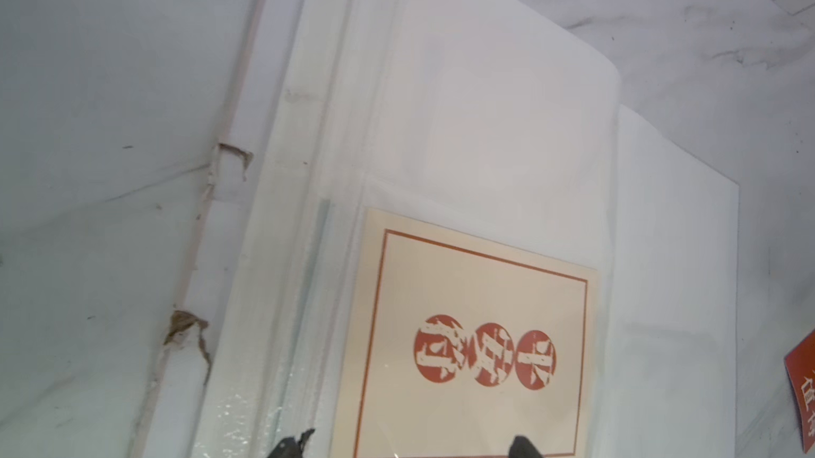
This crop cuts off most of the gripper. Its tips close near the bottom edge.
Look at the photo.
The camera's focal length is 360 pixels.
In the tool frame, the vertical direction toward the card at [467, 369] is down.
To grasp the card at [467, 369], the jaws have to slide right.
